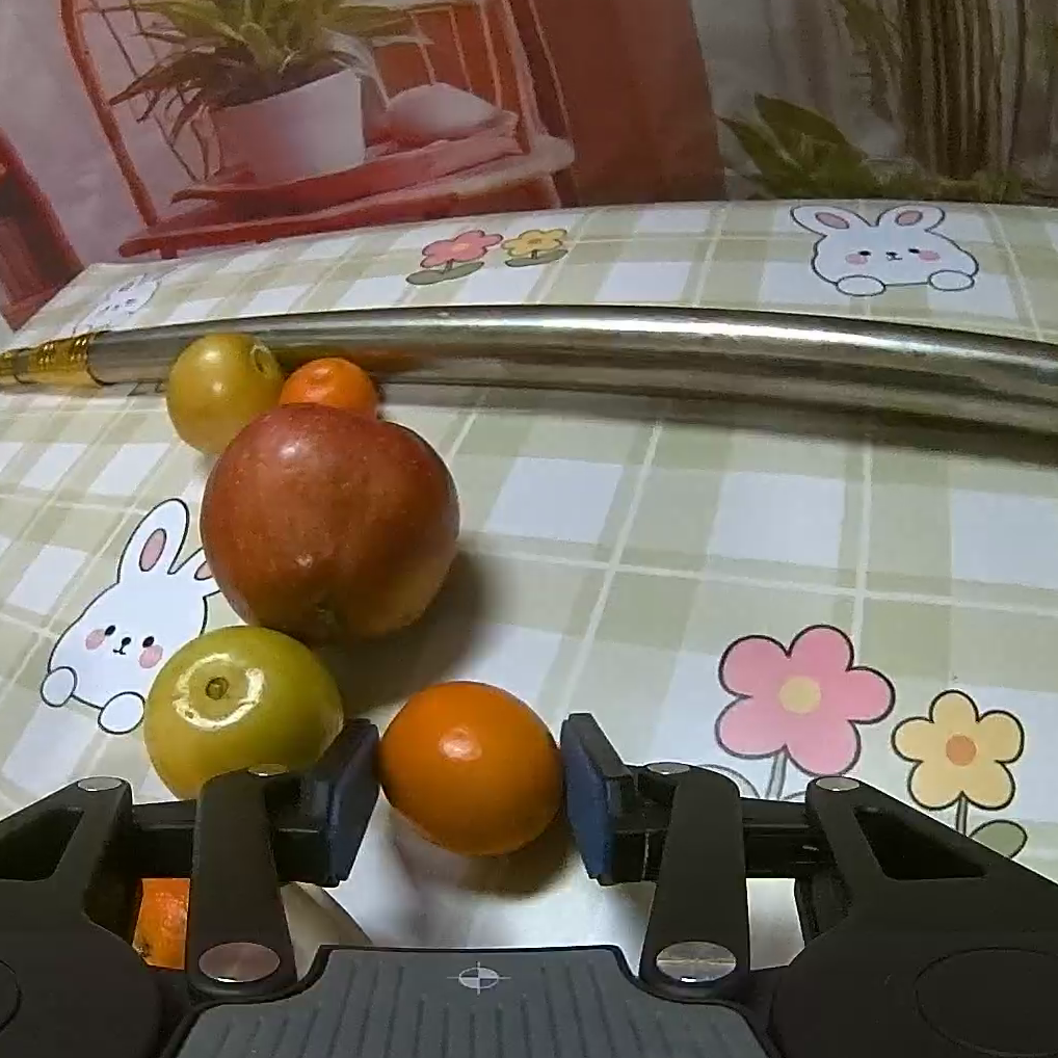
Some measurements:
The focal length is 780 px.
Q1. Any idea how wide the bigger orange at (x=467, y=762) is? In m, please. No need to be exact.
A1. Maybe 0.03m.

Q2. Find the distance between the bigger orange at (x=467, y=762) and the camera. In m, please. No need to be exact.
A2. Estimated at 0.13m.

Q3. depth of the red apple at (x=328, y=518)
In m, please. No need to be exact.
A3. The red apple at (x=328, y=518) sits about 0.18m away.

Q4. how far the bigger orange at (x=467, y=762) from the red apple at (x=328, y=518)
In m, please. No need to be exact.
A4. Roughly 0.07m in a straight line.

